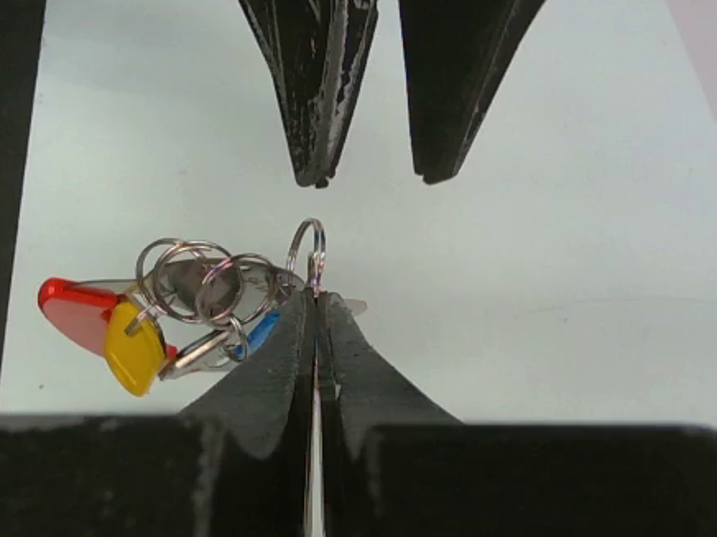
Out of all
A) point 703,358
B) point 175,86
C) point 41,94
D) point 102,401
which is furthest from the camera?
point 703,358

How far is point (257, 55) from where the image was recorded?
1.594ft

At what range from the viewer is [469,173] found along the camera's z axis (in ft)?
1.762

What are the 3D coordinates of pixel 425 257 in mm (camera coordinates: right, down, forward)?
(49, -9, 483)

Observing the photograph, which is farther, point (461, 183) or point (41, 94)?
point (461, 183)

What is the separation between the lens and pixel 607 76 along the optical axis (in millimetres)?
684

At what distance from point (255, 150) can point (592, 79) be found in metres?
0.400

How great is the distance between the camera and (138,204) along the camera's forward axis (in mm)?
397

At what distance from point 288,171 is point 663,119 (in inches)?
17.94

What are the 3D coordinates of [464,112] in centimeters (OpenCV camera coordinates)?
(2.7, -4.0, 16.2)

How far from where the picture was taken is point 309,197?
457 mm

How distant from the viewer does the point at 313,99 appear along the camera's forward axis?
5.80 inches

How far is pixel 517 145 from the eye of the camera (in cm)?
57.8

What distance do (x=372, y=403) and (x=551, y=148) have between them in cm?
55.6

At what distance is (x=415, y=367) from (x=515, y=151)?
0.238 m

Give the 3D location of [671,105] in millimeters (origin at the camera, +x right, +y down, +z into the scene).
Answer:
(344, -180, 715)

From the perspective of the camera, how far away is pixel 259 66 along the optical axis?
48.3 cm

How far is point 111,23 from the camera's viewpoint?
0.440m

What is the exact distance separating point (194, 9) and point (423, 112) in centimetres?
37.1

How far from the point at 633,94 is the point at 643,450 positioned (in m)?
0.741

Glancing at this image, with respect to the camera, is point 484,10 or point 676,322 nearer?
point 484,10

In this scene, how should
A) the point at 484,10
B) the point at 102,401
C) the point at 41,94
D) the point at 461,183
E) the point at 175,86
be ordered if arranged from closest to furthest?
the point at 484,10 → the point at 102,401 → the point at 41,94 → the point at 175,86 → the point at 461,183

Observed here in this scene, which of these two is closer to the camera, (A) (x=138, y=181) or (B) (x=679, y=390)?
(A) (x=138, y=181)
